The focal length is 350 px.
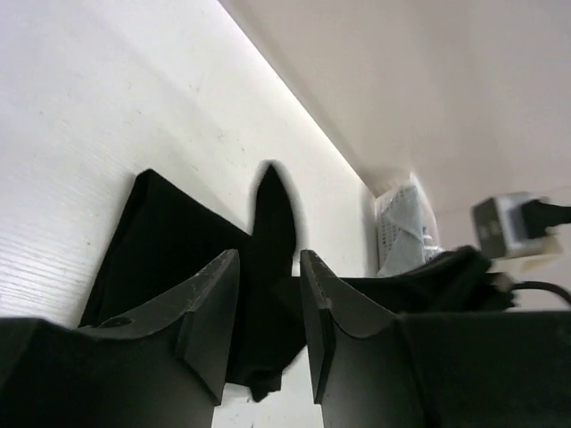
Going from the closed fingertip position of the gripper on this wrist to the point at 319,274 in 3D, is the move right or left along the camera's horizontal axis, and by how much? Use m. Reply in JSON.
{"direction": "right", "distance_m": 0.018}

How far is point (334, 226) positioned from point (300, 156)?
5.73 inches

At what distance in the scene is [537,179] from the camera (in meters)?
0.814

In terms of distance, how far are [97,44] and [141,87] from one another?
4.9 cm

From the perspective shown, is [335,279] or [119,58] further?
[119,58]

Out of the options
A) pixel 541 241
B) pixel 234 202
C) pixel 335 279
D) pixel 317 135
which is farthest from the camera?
pixel 317 135

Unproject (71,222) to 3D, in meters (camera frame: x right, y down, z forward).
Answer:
(-0.153, 0.003, 0.255)

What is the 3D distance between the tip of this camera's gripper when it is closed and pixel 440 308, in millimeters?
106

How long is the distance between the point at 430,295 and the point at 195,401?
0.151 meters

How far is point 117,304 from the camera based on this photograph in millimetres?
264

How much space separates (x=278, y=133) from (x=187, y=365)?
1.612 ft

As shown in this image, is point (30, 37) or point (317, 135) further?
point (317, 135)

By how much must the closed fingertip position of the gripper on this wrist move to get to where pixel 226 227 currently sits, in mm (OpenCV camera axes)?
(-53, -7, 233)

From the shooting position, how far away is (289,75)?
0.614 metres

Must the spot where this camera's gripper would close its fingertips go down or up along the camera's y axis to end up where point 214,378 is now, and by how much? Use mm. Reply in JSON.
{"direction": "down", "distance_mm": 33}

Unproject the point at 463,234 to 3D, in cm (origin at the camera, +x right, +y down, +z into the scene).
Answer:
(49.8, 4.1, 93.2)

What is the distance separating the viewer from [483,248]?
0.238 meters

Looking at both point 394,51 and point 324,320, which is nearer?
point 324,320

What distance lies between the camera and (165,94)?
0.360 metres

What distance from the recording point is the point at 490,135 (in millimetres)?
708

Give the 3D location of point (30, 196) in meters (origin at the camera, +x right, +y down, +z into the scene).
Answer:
(-0.170, -0.015, 0.236)

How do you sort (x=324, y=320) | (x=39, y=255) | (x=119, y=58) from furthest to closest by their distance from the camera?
(x=119, y=58), (x=39, y=255), (x=324, y=320)

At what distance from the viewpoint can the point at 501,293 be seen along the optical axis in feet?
0.620

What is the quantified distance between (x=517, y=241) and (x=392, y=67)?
0.472 meters

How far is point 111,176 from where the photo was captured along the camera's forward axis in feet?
0.948

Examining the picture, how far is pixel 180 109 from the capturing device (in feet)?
1.229

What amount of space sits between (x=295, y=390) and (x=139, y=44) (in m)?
0.433
